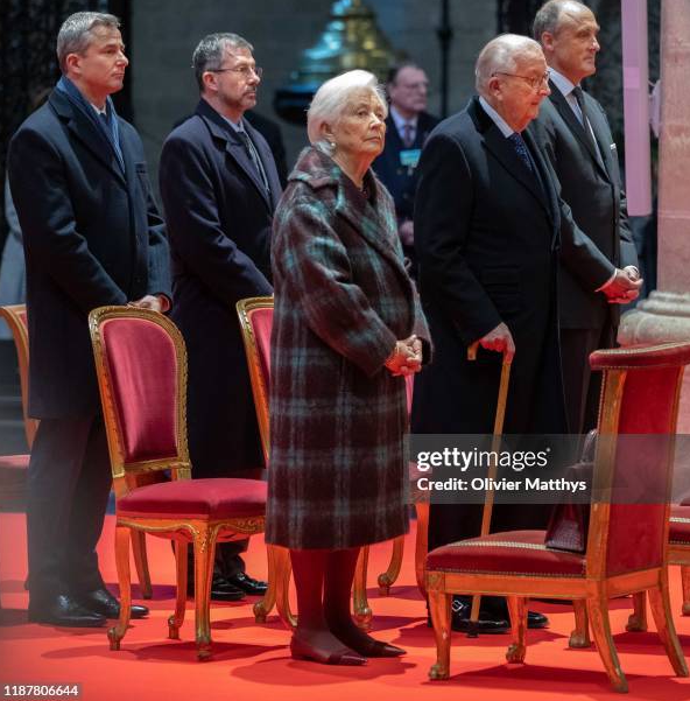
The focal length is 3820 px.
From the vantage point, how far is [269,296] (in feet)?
37.6

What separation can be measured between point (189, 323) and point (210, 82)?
2.50 feet

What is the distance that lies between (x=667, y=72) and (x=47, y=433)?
134 inches

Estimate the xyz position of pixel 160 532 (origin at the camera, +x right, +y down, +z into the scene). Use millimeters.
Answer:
(-495, 487, 10234)

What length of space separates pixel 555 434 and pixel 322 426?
65.8 inches

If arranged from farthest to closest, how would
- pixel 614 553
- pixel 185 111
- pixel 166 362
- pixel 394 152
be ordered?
pixel 185 111 → pixel 394 152 → pixel 166 362 → pixel 614 553

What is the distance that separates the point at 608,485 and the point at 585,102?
10.2 ft

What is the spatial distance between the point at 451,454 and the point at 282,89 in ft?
40.0

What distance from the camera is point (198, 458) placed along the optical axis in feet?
39.0

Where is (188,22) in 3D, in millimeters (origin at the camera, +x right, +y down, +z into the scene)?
(-1004, -2097, 24453)

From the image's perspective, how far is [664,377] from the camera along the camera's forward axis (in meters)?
9.36

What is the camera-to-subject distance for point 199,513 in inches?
398

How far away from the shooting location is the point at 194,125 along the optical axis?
39.1 feet

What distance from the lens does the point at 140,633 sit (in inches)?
416

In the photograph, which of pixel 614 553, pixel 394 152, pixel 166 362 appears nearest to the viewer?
pixel 614 553

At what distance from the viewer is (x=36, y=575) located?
36.0ft

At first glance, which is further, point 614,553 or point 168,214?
point 168,214

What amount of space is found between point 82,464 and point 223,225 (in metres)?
1.06

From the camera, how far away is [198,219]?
38.2 feet

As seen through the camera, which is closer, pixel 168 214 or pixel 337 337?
pixel 337 337

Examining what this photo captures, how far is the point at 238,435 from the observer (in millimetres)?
11859

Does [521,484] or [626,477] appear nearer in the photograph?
[626,477]

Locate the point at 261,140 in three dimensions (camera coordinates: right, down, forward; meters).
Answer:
(-0.27, -0.68, 12.39)
